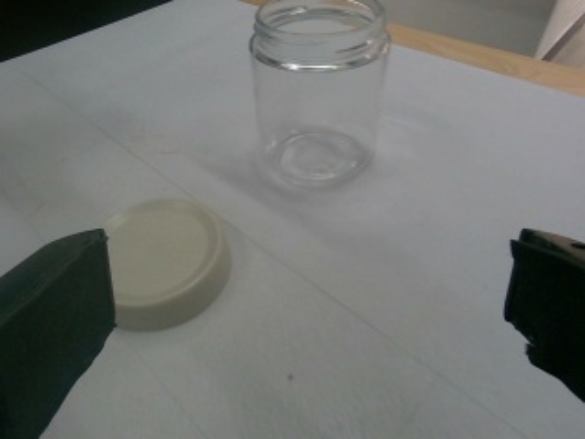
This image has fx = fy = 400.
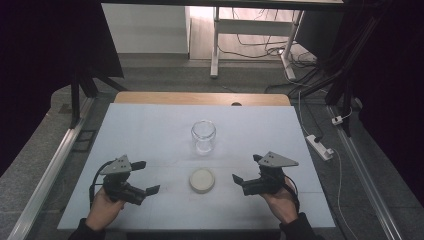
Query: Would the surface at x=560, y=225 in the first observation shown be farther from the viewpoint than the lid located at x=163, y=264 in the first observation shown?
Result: yep
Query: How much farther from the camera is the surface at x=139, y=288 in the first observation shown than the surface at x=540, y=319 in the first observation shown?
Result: 0.122 metres
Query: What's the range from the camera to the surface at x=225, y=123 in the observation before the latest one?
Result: 0.346 metres
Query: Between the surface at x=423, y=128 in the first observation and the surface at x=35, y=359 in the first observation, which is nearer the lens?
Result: the surface at x=35, y=359 in the first observation
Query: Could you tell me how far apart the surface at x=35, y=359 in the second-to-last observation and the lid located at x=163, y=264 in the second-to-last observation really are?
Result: 0.156 metres
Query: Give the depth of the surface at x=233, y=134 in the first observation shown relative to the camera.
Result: 0.334 metres
